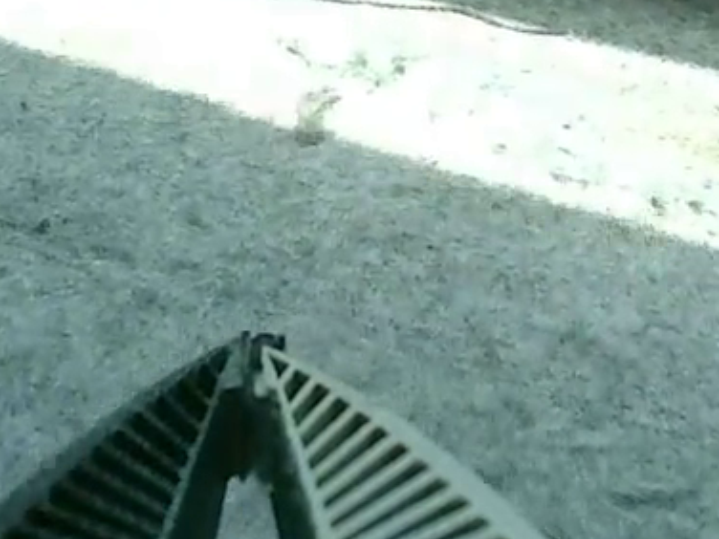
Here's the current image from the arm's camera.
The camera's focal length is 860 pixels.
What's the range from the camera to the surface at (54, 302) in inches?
9.6
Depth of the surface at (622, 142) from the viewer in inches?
12.3
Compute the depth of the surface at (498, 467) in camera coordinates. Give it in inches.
9.2
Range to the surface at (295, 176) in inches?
11.1
